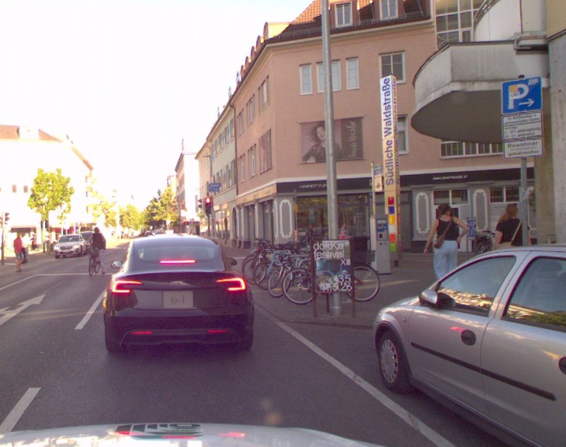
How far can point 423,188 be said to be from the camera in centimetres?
2740

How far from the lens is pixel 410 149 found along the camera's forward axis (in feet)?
90.4

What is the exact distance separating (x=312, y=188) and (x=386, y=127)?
970cm

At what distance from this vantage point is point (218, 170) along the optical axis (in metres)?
50.4

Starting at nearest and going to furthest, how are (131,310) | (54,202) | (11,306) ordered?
(131,310) → (11,306) → (54,202)

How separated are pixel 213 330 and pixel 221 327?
0.32 ft

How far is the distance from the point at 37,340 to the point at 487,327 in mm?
5675

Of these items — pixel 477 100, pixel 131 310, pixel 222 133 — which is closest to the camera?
pixel 131 310

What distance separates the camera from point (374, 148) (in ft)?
90.8

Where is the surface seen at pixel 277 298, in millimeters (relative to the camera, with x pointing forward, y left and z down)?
(11116, 230, 1548)

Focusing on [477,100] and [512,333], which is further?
[477,100]

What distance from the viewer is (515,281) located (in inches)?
145

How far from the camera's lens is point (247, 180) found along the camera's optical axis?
3636 cm

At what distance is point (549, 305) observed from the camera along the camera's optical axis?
3542 millimetres

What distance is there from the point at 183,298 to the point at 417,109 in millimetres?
7169

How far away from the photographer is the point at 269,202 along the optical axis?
30935 millimetres

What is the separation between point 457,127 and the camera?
546 inches

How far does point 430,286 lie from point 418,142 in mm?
23711

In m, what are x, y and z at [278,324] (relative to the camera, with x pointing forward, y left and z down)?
(8.27, 0.16, 1.55)

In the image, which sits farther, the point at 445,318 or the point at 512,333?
the point at 445,318

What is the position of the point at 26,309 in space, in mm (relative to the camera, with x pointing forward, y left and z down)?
(9396, 5086, 1698)

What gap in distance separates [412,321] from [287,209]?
76.6 feet

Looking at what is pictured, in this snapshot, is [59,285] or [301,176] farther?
[301,176]
